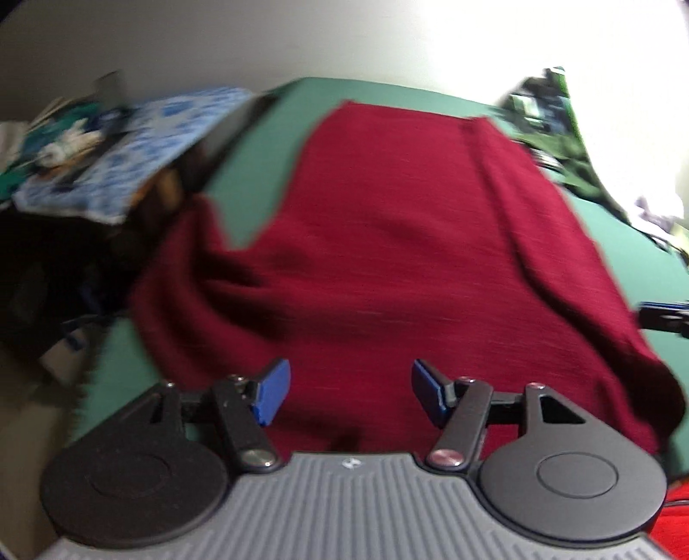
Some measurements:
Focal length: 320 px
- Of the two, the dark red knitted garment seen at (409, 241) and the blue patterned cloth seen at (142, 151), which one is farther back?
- The blue patterned cloth.
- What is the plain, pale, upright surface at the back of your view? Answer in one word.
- Wall
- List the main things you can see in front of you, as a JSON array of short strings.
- ["dark red fabric", "green table surface", "blue-and-white patterned cloth", "pale wall", "black and grey gripper with blue fingertips"]
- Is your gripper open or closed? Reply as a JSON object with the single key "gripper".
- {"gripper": "open"}
